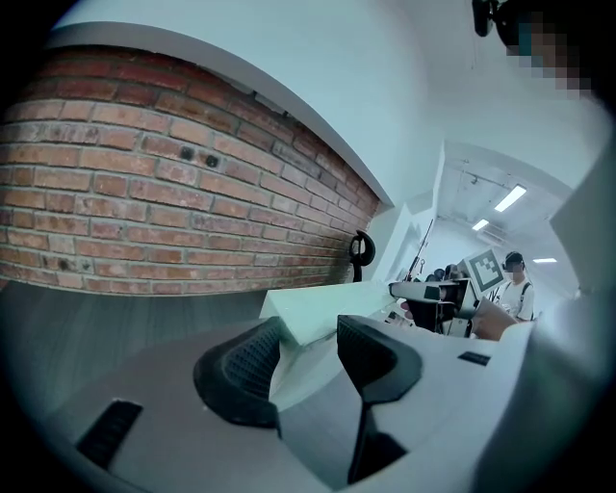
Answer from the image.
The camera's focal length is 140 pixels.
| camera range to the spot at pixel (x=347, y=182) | 0.731 m. |
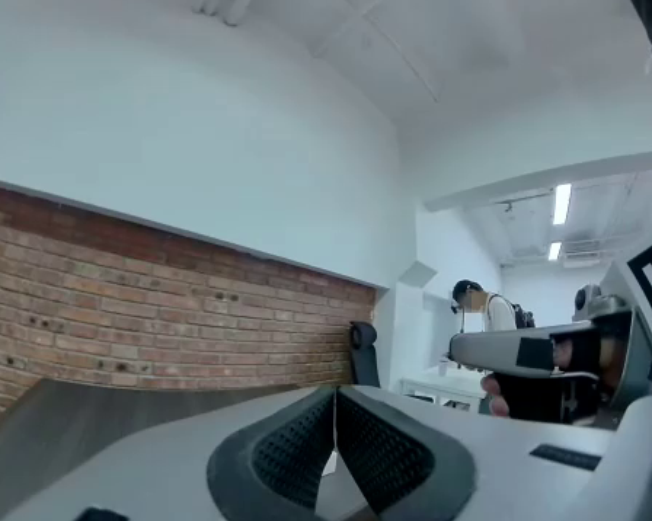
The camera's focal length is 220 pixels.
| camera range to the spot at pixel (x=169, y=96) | 0.772 m. |
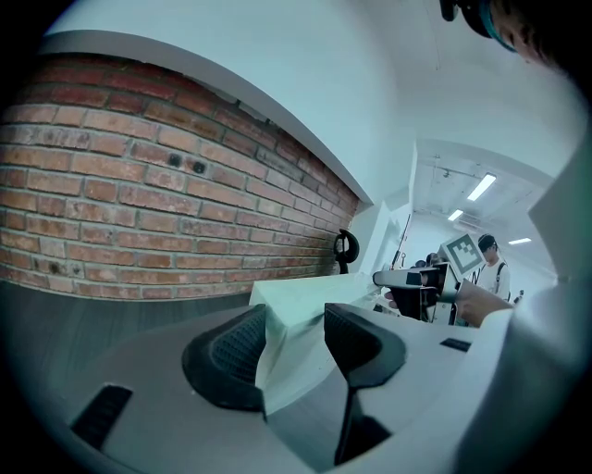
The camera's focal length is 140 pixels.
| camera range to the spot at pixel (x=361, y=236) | 1.048 m. |
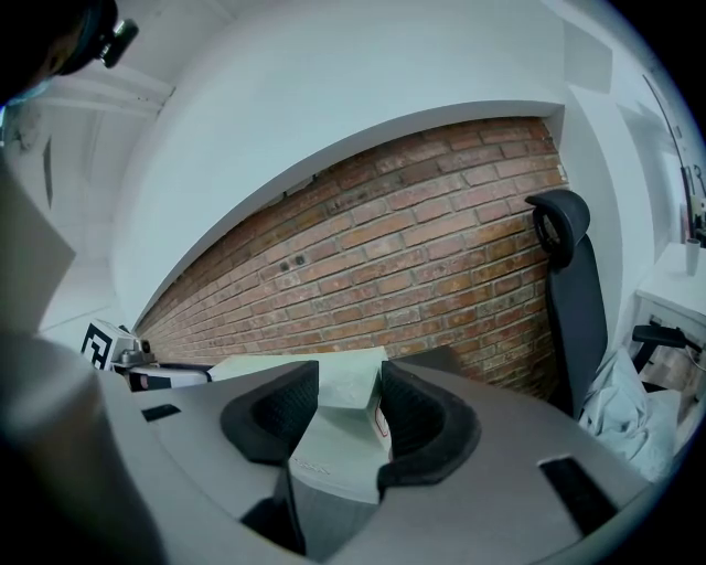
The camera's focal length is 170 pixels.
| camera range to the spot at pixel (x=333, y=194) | 0.496 m. |
